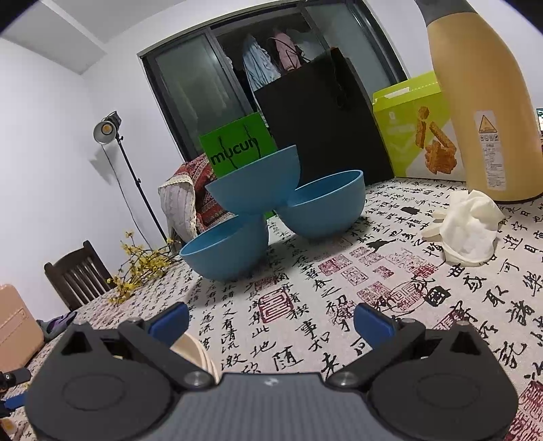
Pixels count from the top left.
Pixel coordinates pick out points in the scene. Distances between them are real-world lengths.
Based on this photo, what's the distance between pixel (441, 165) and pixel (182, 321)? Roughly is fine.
465 millimetres
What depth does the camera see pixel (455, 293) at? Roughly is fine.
161 millimetres
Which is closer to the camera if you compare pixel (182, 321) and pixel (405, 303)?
pixel (182, 321)
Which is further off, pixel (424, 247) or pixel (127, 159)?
pixel (127, 159)
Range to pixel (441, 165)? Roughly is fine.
364 millimetres
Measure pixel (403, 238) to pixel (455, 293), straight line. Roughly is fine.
128 millimetres
